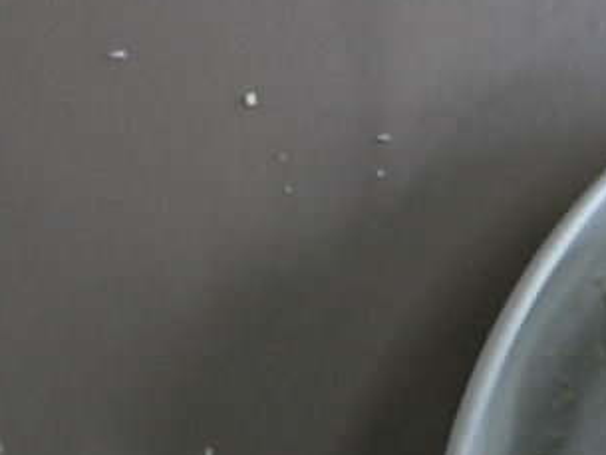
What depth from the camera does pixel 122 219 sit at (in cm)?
15.9

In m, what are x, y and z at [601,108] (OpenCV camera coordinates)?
(0.057, -0.023, 0.171)

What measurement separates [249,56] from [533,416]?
8.0cm

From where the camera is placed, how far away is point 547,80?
0.555 feet

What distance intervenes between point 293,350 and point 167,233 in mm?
30

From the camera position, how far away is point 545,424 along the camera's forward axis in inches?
6.47

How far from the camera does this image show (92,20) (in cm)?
15.4

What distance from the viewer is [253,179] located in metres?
0.162

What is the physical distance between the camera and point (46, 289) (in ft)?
0.517

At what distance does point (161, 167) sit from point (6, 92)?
28 mm

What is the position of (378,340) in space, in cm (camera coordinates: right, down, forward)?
(1.4, 2.0, 16.8)

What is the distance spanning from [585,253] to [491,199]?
0.019 metres

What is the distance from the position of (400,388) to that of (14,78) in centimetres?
8.5

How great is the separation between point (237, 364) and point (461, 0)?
0.076 metres

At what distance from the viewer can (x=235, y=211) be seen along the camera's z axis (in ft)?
0.530

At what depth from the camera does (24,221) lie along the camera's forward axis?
0.156 metres

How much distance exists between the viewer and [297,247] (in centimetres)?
16.4

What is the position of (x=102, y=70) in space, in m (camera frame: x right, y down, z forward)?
(-0.034, -0.026, 0.155)
